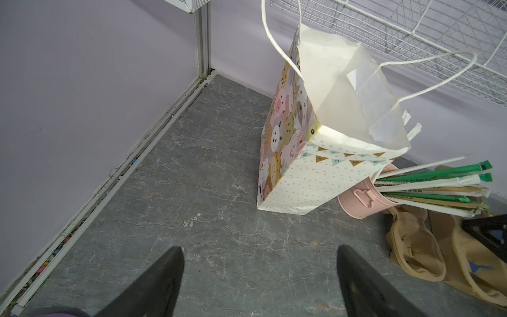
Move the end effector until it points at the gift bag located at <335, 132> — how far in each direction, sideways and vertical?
Right 0.083 m and up 0.026 m.
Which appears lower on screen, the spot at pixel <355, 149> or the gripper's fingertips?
The gripper's fingertips.
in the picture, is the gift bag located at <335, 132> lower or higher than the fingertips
Higher.
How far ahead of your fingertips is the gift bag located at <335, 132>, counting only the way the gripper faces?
About 0.111 m.
